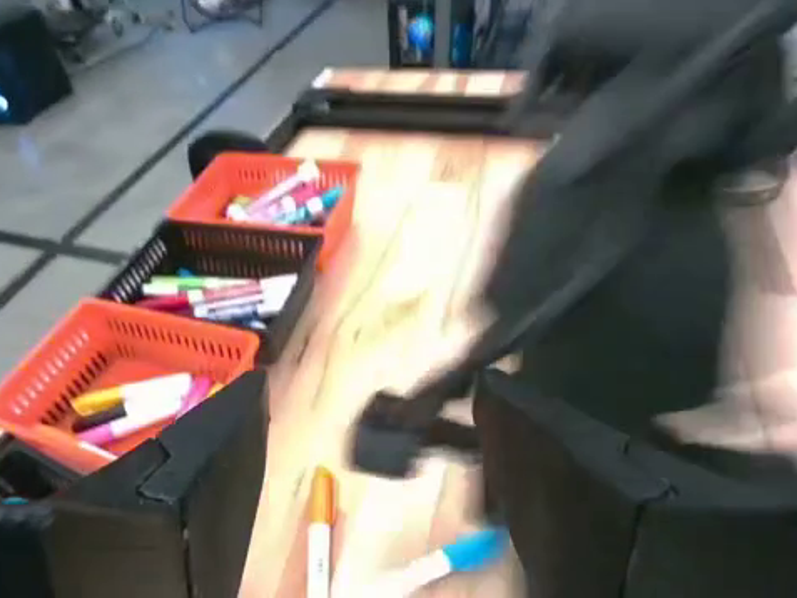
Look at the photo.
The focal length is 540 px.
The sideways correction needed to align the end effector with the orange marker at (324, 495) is 11mm to the left.
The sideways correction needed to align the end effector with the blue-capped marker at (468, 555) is 67mm to the right.
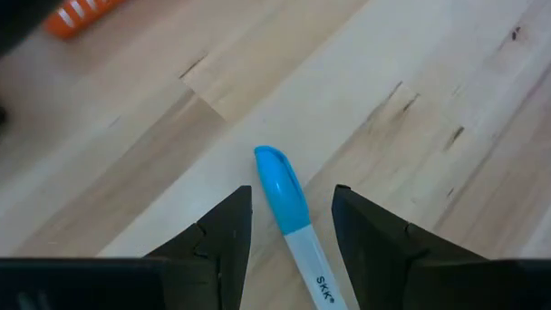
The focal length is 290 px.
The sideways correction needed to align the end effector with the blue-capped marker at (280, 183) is 5mm to the left.
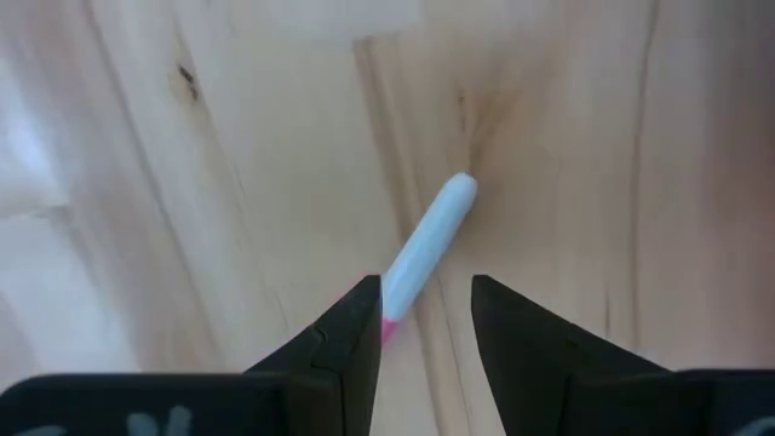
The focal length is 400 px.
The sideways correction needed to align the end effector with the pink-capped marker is 5mm to the left.
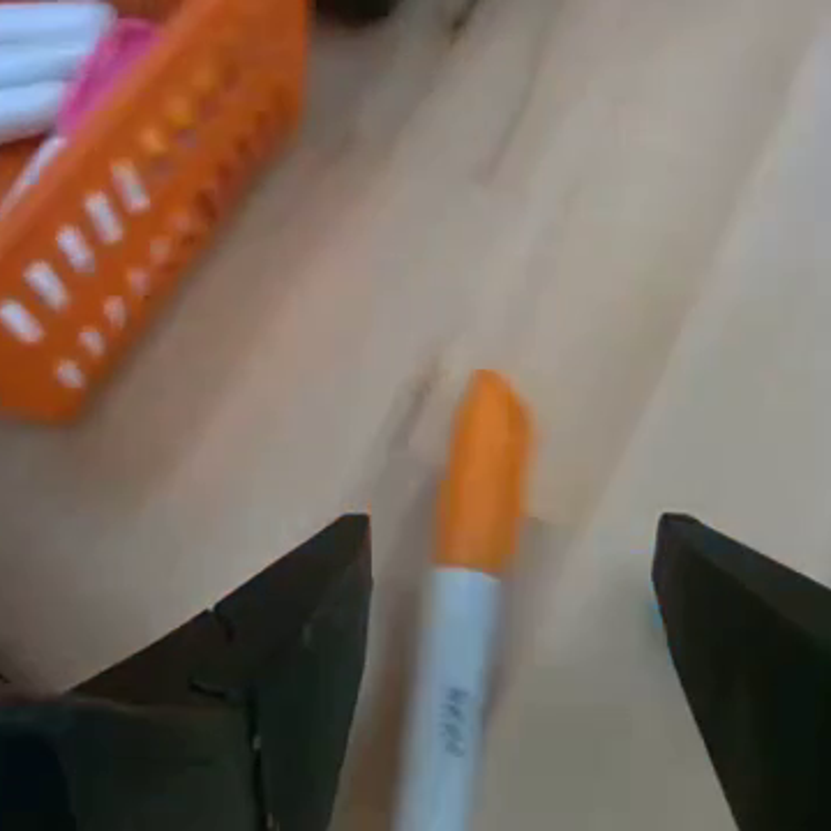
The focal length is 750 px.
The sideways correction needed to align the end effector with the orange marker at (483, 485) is 4mm to the left.
